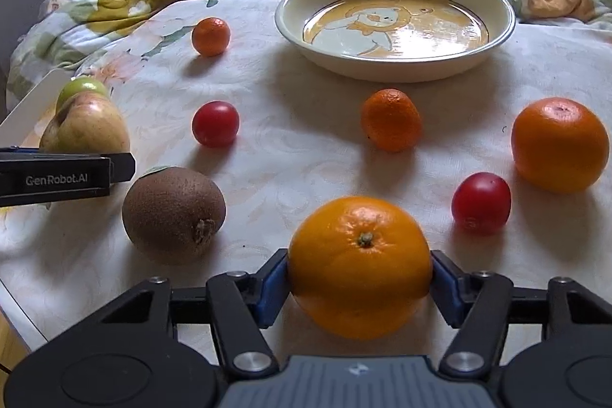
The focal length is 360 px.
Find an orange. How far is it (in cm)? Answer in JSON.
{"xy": [358, 257], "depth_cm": 11.1}
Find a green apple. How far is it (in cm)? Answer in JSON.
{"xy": [81, 84], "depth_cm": 22.5}
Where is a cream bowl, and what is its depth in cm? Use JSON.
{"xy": [479, 1], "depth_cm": 29.6}
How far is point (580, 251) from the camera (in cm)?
16.1
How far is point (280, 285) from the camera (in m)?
0.114
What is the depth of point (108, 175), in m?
0.151
